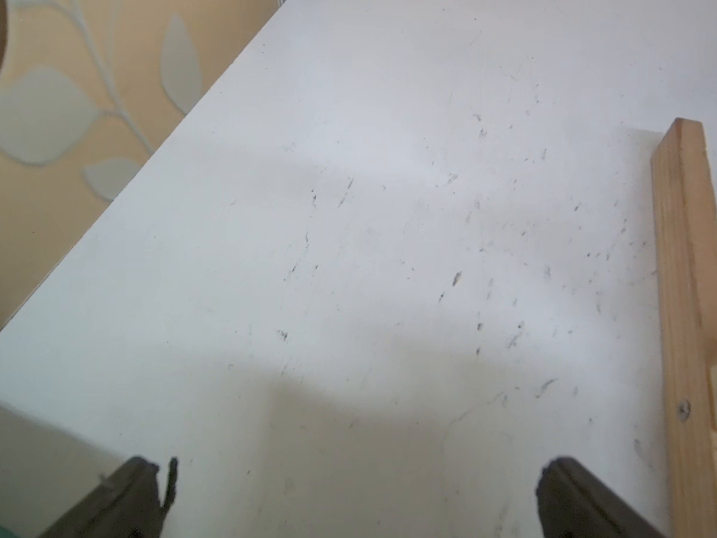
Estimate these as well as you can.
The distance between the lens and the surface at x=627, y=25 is 28.8 cm.
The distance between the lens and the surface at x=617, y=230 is 19.2 cm.
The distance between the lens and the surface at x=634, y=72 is 25.7 cm.
